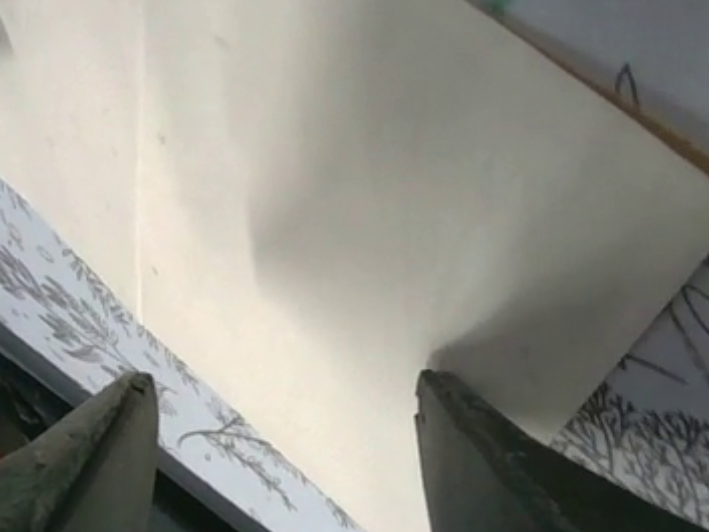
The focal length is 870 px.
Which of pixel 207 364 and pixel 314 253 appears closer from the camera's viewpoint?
pixel 314 253

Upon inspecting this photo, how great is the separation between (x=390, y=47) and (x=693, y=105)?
0.134 feet

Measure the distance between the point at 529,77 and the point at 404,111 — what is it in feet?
0.07

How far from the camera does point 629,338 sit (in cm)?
11.7

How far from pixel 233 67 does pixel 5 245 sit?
0.16m

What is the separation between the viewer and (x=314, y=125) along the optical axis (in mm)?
137

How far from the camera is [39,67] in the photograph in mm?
189

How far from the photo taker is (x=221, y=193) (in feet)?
0.54

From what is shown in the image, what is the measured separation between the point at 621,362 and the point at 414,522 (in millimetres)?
78

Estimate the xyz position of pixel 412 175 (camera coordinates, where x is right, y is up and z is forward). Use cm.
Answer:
(0.8, 1.3, 12.8)

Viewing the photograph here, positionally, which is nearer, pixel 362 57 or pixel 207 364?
pixel 362 57

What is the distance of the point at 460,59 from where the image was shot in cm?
11.1

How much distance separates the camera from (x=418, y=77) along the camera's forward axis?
117 mm

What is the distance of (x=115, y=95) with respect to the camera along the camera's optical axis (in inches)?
6.80

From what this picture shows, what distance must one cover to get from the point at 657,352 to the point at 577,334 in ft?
0.04

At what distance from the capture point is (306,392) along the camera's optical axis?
0.606ft

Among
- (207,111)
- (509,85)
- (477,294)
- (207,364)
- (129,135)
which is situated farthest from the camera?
(207,364)

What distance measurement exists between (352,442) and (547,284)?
0.245 feet

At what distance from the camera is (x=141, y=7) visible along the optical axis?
0.495ft

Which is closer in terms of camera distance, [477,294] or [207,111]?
[477,294]

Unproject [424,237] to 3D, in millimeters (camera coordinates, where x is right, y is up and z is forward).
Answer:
(10, 4, 134)

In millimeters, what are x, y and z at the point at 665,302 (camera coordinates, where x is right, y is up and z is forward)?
(38, -5, 110)

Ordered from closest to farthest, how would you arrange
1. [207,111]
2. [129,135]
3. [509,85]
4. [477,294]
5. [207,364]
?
[509,85] < [477,294] < [207,111] < [129,135] < [207,364]
